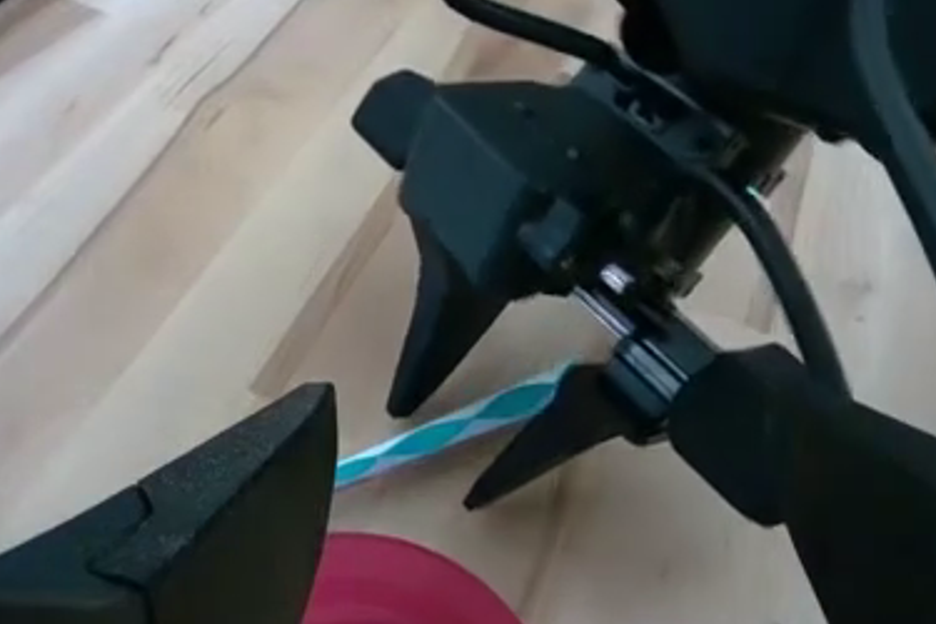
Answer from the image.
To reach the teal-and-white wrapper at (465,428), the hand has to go left.
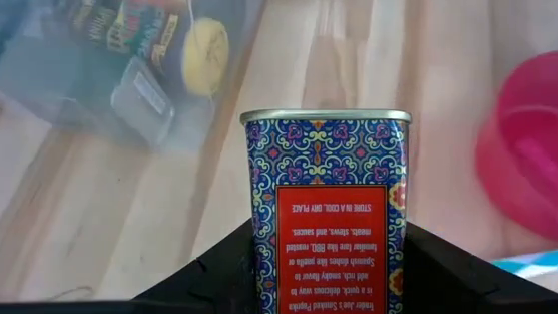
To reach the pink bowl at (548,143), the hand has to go right.
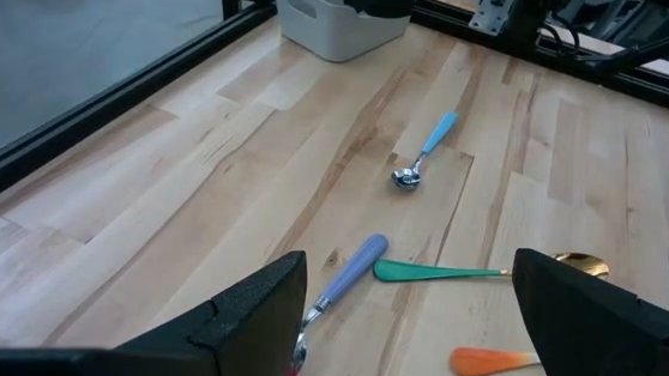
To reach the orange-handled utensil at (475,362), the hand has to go right.
